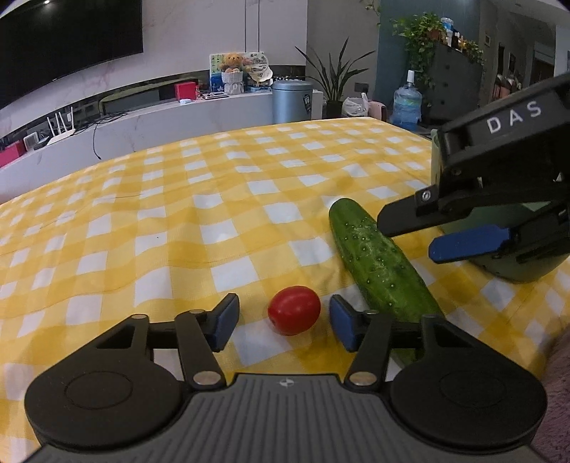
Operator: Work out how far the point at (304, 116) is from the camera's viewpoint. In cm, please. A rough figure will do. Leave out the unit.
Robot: 148
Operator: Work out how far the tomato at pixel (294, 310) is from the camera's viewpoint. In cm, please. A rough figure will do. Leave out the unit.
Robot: 14
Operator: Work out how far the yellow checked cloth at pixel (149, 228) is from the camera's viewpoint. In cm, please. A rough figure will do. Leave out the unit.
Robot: 23
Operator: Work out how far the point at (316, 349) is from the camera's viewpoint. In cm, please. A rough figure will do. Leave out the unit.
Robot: 14
